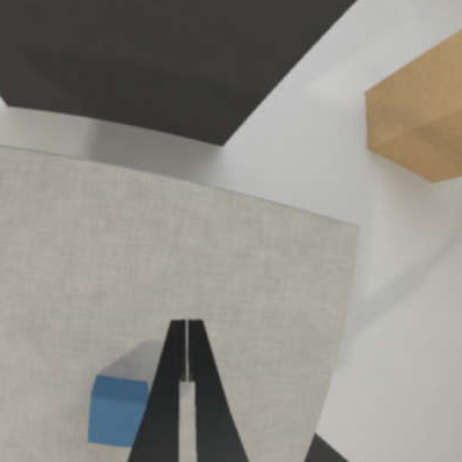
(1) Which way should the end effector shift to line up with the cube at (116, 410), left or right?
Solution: It's left for the cube at (116, 410).
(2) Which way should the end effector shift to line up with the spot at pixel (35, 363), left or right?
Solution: It's left for the spot at pixel (35, 363).
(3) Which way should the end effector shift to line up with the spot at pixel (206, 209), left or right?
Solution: It's right for the spot at pixel (206, 209).
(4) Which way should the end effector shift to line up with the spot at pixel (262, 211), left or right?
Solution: It's right for the spot at pixel (262, 211).
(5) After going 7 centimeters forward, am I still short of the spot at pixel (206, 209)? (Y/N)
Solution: Y
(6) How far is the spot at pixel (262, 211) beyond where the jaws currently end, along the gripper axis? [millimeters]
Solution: 124 millimeters along the approach axis.
